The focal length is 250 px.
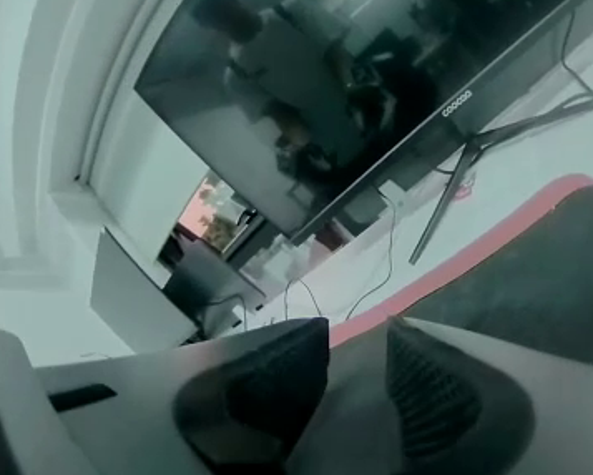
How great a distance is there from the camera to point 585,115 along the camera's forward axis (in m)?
0.15

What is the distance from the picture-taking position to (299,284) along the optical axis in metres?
0.63

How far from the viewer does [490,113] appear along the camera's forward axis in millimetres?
293

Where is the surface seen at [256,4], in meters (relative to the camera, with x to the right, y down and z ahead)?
(-0.065, -0.279, 0.237)

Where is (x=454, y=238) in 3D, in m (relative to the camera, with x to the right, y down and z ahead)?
(0.185, 0.006, 0.263)

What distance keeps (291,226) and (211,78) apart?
0.24m

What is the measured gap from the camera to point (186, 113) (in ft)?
1.12

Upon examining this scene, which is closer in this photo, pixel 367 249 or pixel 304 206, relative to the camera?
pixel 304 206

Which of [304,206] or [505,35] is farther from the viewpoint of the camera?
[304,206]

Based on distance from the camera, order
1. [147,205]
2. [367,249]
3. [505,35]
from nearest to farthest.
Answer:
[505,35] → [367,249] → [147,205]

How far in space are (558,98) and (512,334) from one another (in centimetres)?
35.7

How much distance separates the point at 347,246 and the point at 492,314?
39.3cm

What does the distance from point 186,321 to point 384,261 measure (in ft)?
1.85

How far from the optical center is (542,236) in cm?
15.1

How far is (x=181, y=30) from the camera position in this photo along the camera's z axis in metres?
0.28

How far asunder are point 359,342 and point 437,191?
0.26 m

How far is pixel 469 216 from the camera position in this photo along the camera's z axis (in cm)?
26.0

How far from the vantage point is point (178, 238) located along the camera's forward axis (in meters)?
1.47

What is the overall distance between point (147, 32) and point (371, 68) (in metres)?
0.98

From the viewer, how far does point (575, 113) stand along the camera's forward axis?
16.5 cm

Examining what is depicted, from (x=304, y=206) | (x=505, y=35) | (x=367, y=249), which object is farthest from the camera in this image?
(x=367, y=249)

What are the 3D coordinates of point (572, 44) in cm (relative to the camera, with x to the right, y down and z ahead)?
(44.7, -31.4, 18.3)

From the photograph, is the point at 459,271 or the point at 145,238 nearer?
the point at 459,271
